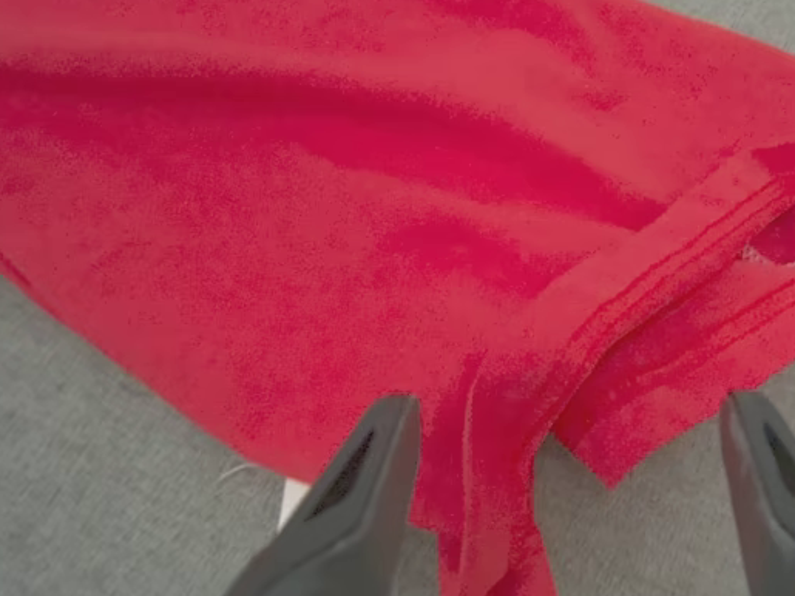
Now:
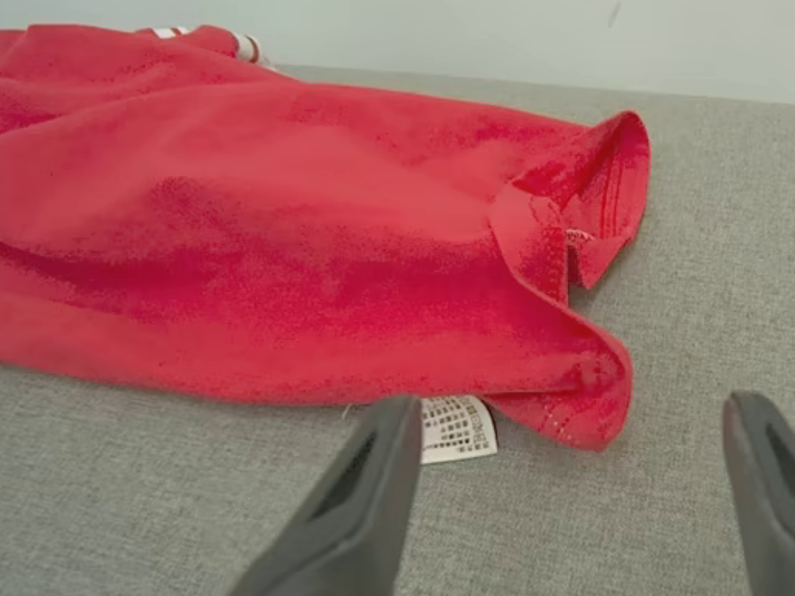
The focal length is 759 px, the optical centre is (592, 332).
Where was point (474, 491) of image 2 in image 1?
out of view
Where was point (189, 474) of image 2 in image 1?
hidden
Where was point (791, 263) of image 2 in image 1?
out of view
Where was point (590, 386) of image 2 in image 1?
out of view
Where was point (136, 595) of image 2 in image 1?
out of view
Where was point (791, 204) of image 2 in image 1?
out of view
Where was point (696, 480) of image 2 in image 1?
out of view
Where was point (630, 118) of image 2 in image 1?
out of view
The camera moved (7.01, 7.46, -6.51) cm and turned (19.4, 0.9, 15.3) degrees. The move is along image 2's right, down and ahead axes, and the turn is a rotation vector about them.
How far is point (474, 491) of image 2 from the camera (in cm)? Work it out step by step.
In image 1: out of view, so can't triangulate
Estimated depth: about 20.4 cm
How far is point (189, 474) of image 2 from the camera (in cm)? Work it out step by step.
In image 1: hidden, so can't triangulate
Estimated depth: about 20.8 cm
